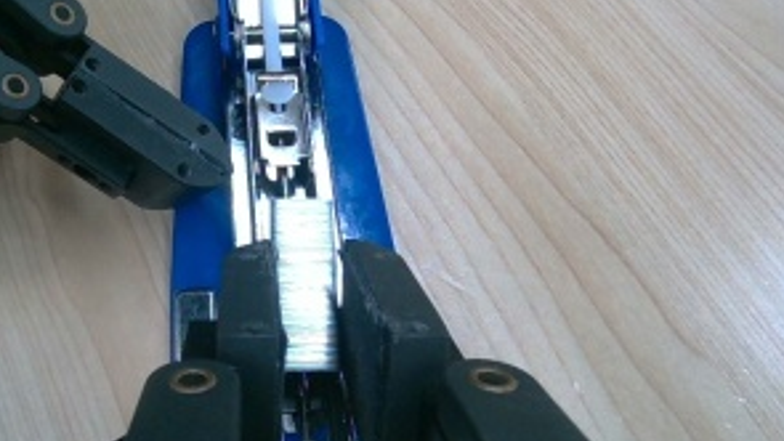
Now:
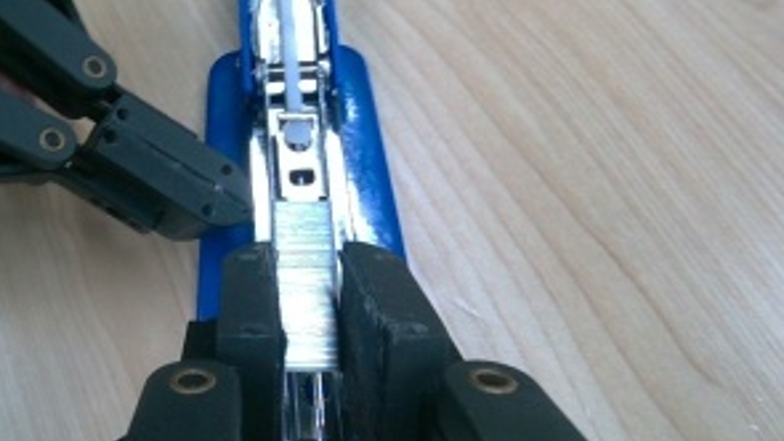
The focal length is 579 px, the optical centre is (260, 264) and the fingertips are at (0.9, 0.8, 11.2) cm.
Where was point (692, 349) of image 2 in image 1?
[679, 322]
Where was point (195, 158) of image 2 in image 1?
[169, 114]
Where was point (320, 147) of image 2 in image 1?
[301, 109]
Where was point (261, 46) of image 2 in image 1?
[239, 8]
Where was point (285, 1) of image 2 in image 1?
out of view
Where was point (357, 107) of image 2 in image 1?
[338, 79]
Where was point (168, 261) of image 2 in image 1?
[140, 232]
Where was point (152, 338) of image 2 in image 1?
[123, 314]
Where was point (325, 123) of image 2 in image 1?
[306, 86]
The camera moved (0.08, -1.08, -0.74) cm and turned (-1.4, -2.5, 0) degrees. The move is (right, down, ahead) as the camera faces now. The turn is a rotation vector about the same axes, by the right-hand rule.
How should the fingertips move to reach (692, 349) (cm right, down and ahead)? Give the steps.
In image 1: (679, 322)
Lens distortion: small
Without the rotation = (679, 322) rotated by (1.4, 2.5, 0) degrees = (718, 309)
Shift in y = 309 - 349 = -40 px
Pixels from centre = 309 - 264 = 45 px
Depth = (focal length × move down - pixels from centre × move ahead) / shift = (579 × (-1.08) - 45 × (-0.74)) / (-40) = (-625.32 - (-33.3)) / (-40) = -592.02 / (-40) = 14.8 cm
Right of the camera ≈ 11.2 cm
Down from the camera ≈ 2.2 cm
From the fingertips = (right, down, depth) - fingertips = (11.2, 2.2, 14.8) - (0.9, 0.8, 11.2) = (10.3, 1.4, 3.6) cm
Would the fingertips close on that exact spot? no
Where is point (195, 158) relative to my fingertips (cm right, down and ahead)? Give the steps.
In image 1: (169, 114)
Lens distortion: small
Without the rotation = (169, 114) rotated by (1.4, 2.5, 0) degrees = (194, 100)
Shift in y = 100 - 158 = -58 px
Pixels from centre = 100 - 264 = -164 px
Depth = (focal length × move down - pixels from centre × move ahead) / shift = (579 × (-1.08) - (-164) × (-0.74)) / (-58) = (-625.32 - 121.36) / (-58) = -746.68 / (-58) = 12.9 cm
Right of the camera = (x - centre x) × depth / focal length = (195 - 260) × 12.9 / 579 = -1.4 cm
Down from the camera = (y - centre y) × depth / focal length = (158 - 264) × 12.9 / 579 = -2.4 cm
From the fingertips = (right, down, depth) - fingertips = (-1.4, -2.4, 12.9) - (0.9, 0.8, 11.2) = (-2.3, -3.2, 1.7) cm
Would the fingertips close on that exact spot? no
